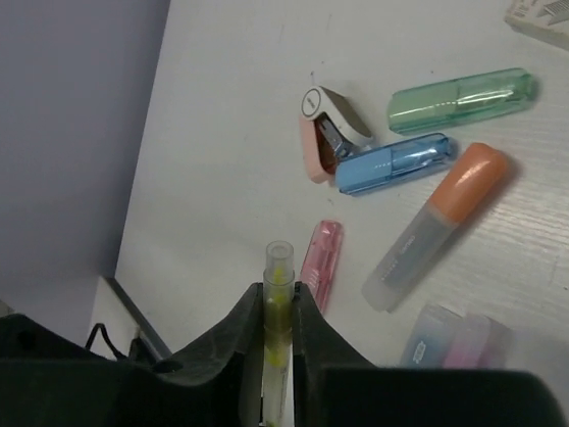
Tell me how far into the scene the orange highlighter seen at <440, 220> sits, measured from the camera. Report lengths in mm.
225
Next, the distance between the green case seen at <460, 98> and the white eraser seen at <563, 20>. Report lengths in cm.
5.6
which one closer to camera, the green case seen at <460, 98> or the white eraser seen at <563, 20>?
white eraser
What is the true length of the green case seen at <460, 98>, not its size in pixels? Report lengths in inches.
3.3
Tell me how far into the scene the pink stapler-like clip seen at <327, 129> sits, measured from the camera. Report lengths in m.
0.292
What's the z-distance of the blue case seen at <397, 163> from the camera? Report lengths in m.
0.254
